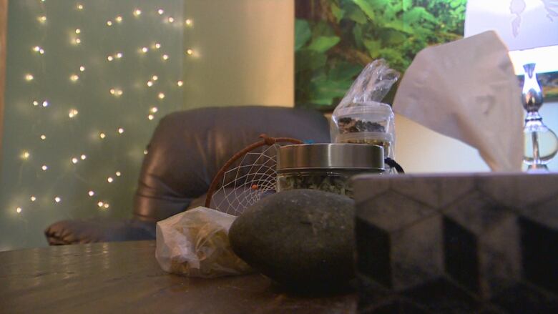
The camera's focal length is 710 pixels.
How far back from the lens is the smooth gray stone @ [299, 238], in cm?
Maybe 61.6 cm.
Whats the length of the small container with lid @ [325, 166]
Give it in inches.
Probably 4.2 in.
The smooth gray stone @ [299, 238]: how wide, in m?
My estimate is 0.109 m.
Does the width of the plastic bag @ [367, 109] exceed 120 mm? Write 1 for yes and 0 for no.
0
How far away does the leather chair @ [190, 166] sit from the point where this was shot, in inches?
Its depth is about 81.9 in.
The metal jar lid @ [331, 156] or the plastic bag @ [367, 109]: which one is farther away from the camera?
Probably the plastic bag.
